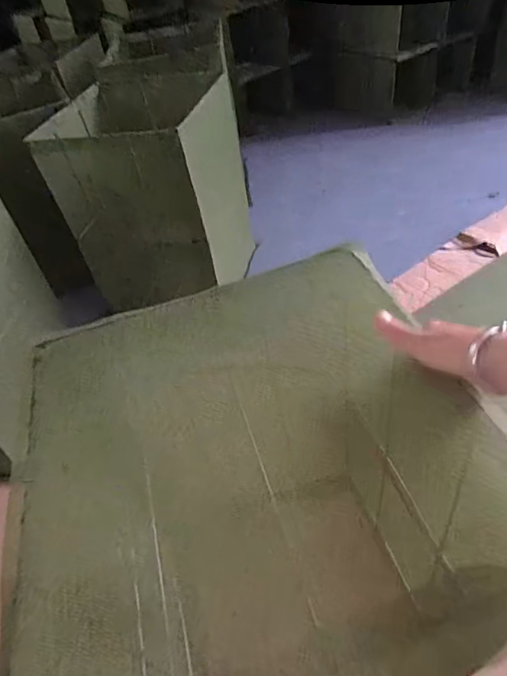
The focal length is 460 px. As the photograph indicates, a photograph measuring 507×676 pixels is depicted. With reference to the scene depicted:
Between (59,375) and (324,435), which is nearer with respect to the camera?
(324,435)

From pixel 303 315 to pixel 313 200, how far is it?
150.3 centimetres

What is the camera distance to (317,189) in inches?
76.63

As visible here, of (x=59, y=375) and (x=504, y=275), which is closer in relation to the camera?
(x=59, y=375)

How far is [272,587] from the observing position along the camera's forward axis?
331 mm

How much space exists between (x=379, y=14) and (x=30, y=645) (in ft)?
8.125

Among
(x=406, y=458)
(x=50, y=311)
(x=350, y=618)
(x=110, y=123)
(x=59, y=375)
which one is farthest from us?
(x=110, y=123)

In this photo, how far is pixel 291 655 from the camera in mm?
298

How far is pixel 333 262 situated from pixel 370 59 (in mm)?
2068

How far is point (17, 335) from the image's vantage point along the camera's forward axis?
1014 mm

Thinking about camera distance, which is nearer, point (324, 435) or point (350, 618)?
point (350, 618)

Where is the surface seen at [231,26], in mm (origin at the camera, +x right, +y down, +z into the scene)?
(-99, -1422, 2095)

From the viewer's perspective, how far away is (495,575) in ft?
1.031

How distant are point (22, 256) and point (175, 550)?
966mm

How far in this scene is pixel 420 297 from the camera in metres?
1.323

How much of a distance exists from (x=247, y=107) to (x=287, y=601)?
248.0cm

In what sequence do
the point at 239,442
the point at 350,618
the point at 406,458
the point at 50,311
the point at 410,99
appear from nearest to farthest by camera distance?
1. the point at 350,618
2. the point at 406,458
3. the point at 239,442
4. the point at 50,311
5. the point at 410,99

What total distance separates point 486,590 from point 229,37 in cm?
239.9

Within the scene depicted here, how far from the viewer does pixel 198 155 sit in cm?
108.3

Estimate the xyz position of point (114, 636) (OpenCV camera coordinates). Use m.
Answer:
(-0.096, 0.207, 0.318)

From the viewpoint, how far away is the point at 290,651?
0.300 meters

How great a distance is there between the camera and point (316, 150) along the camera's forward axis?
2.182 m

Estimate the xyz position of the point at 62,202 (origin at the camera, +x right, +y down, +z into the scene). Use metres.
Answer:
(-0.514, -0.366, 1.240)
